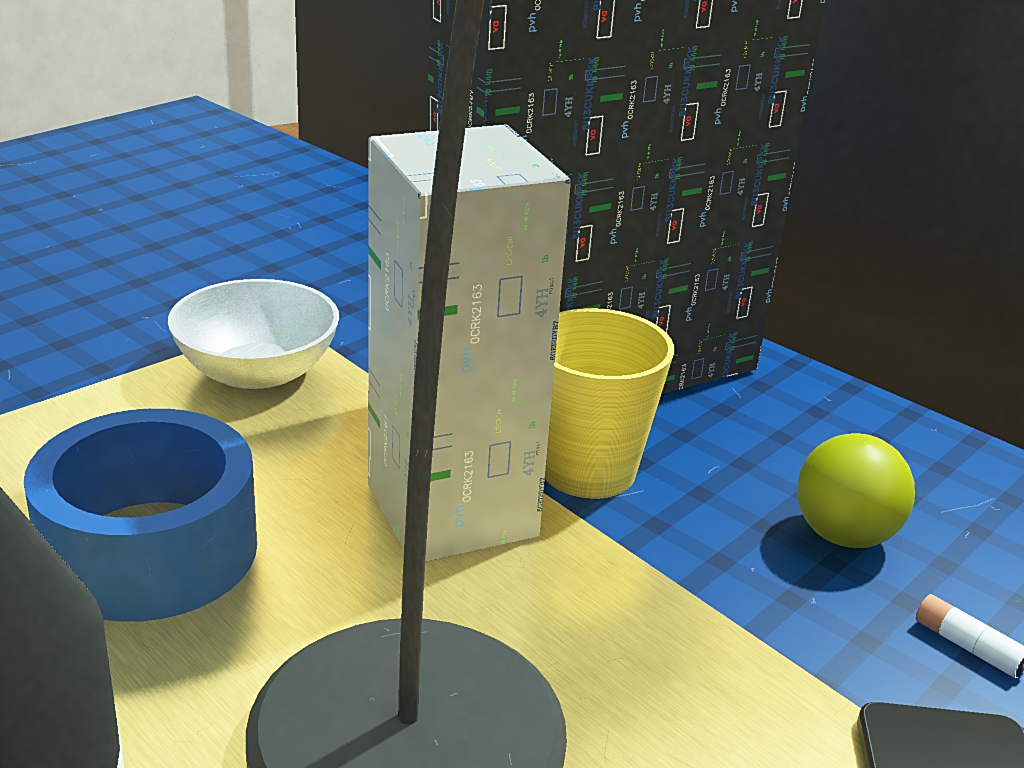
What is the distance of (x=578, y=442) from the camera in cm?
64.2

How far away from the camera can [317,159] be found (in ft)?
3.435

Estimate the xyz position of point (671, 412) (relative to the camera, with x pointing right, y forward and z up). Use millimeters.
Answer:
(93, 741, -17)

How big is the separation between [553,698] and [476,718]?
3.4cm

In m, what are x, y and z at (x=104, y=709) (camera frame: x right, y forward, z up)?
(-0.092, 0.287, -0.073)

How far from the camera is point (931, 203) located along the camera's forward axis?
0.852 meters

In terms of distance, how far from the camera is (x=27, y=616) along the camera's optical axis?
0.262 meters

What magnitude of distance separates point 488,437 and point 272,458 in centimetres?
14.7

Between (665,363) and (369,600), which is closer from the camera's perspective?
(369,600)

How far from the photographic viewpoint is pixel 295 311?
2.530 feet

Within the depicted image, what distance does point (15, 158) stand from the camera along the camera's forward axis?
3.317 feet

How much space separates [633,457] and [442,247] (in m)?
0.287

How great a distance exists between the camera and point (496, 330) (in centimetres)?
55.6

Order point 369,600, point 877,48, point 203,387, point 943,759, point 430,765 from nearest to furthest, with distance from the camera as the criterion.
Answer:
point 430,765
point 943,759
point 369,600
point 203,387
point 877,48

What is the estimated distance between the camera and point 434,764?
478mm

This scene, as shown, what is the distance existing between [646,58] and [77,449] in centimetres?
33.2

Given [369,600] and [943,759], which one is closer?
[943,759]
